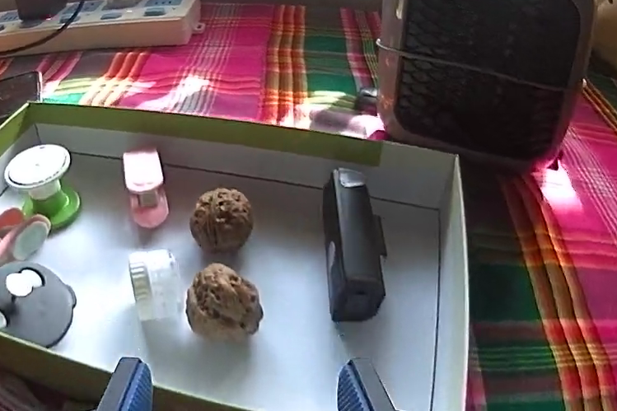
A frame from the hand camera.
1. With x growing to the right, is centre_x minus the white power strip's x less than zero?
no
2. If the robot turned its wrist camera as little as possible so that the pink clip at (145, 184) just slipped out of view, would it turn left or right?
right
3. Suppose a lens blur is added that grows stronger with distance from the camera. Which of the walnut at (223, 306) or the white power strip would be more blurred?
the white power strip
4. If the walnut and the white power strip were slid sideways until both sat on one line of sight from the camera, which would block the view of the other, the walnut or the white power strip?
the walnut
